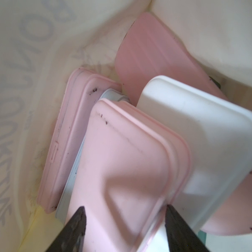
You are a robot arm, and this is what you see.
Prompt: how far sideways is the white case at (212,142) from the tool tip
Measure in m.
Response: right: 0.058 m

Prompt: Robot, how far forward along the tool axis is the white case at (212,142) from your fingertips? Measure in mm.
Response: 16 mm

